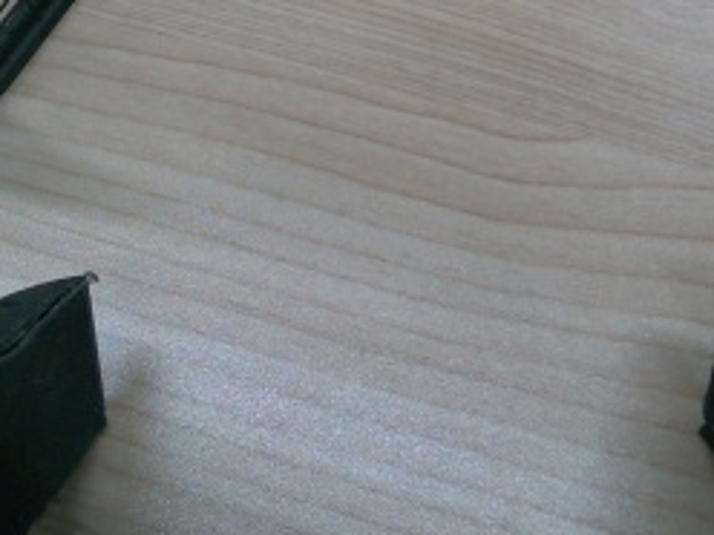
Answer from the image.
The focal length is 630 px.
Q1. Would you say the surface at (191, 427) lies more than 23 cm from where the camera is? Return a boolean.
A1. false

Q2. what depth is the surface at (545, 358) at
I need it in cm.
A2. about 10.0 cm

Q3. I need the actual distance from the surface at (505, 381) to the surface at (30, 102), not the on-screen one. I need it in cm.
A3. about 10.4 cm

